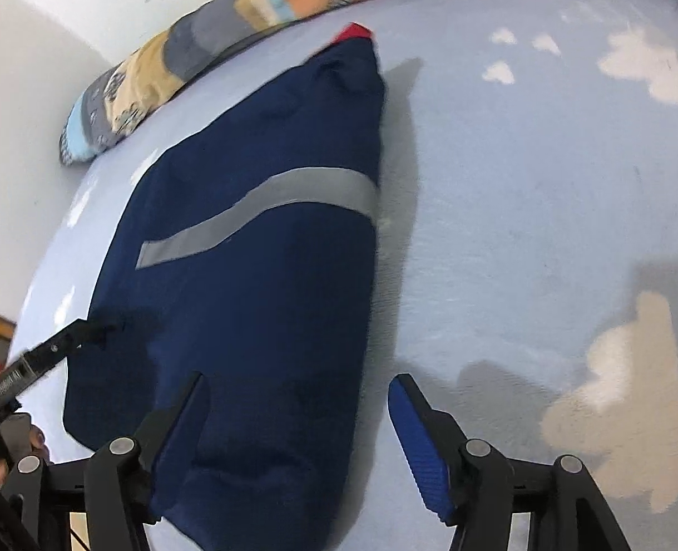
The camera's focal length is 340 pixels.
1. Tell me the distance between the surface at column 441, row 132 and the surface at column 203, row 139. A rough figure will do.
0.21 metres
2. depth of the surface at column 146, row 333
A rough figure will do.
0.23 metres
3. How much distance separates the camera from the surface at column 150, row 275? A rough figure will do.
0.25 metres
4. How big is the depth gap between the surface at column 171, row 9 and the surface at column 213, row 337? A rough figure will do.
0.66 metres
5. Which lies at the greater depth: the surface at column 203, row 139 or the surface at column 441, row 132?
the surface at column 203, row 139
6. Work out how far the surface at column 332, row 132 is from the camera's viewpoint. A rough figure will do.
0.21 metres
